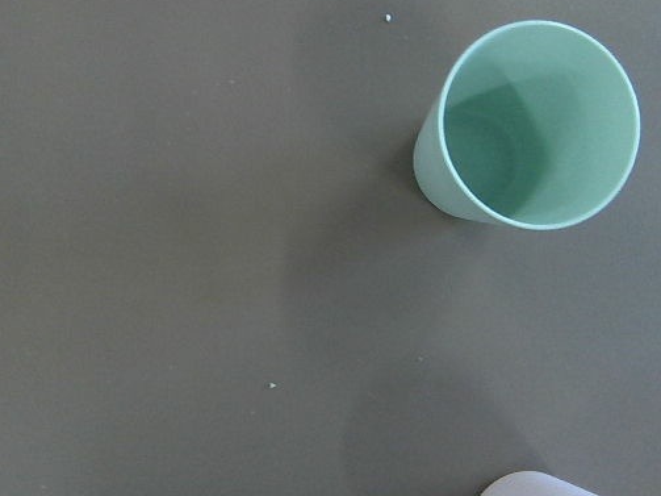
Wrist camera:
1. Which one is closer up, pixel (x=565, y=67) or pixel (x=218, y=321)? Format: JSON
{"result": "pixel (x=565, y=67)"}
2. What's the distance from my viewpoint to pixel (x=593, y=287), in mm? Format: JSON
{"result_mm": 296}
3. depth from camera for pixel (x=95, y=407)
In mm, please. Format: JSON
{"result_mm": 275}
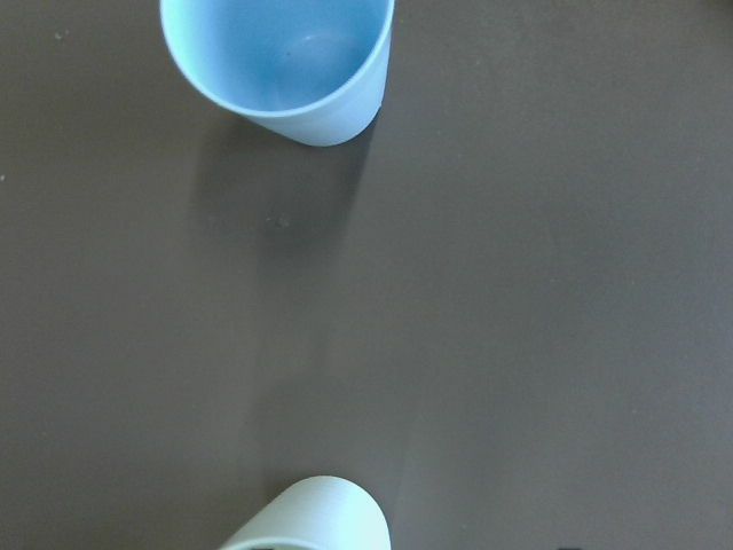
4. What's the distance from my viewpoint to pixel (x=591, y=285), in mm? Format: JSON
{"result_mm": 236}
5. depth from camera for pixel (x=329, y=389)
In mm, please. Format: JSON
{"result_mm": 249}
